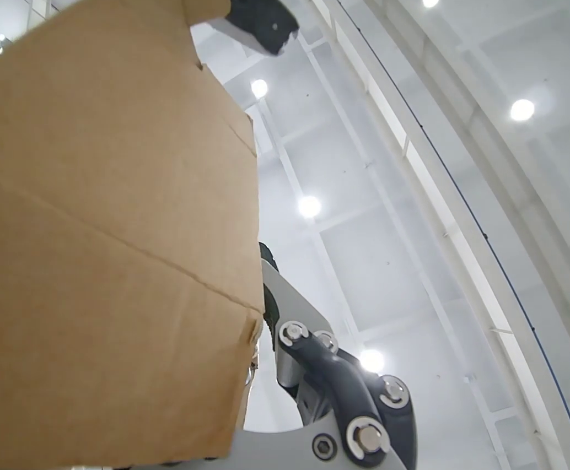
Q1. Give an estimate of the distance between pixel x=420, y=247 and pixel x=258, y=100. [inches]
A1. roughly 181.7 in

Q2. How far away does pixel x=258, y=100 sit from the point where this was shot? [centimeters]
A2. roughly 613.3 cm

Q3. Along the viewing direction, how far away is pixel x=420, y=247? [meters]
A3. roughly 4.720 m

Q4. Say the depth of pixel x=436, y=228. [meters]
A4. roughly 4.575 m

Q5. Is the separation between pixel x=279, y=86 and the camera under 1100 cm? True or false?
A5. true

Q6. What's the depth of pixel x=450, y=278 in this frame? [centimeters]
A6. roughly 447.9 cm

